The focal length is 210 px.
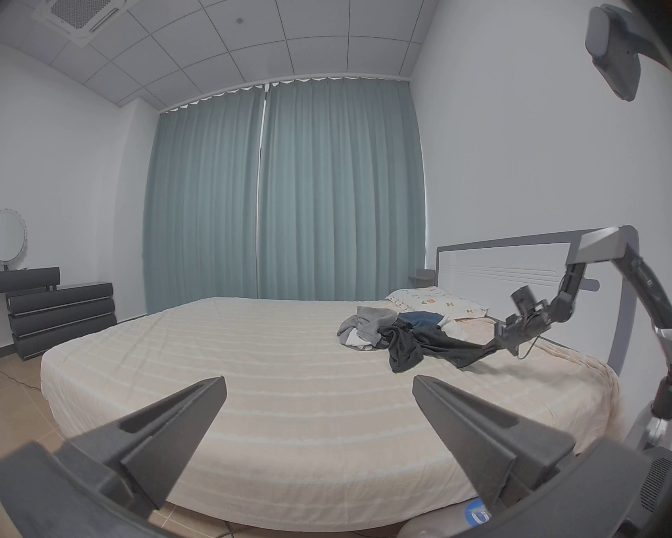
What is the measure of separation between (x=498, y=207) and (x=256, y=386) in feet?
4.54

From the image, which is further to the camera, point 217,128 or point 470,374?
point 217,128

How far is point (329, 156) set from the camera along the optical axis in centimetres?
194.3

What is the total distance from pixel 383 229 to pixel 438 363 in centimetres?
155.8

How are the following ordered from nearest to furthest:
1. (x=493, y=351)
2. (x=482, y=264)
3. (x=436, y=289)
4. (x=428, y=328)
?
(x=493, y=351) → (x=428, y=328) → (x=482, y=264) → (x=436, y=289)

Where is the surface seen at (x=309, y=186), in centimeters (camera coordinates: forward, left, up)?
(195.4, 25.2, 81.5)

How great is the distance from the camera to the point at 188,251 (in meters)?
1.96

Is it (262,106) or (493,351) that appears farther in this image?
(262,106)

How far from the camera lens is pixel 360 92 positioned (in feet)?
6.28

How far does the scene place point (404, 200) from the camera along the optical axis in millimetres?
1982

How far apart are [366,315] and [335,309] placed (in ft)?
1.95

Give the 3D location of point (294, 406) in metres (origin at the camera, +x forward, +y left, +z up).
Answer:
(0.398, 0.090, -0.308)

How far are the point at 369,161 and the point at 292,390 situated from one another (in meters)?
2.09

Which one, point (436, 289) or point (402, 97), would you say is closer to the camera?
point (436, 289)

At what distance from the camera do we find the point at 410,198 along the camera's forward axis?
198.2 cm

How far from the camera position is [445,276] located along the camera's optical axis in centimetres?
153.4

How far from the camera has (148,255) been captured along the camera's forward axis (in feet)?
6.41

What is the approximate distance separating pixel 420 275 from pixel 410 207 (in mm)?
684

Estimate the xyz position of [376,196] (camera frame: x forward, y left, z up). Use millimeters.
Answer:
(1972, -402, 716)

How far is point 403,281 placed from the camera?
202.8 cm

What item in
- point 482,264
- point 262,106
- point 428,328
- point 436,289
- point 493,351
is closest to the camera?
point 493,351

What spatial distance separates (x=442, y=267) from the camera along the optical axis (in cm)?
158.4

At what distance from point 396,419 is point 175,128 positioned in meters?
3.44
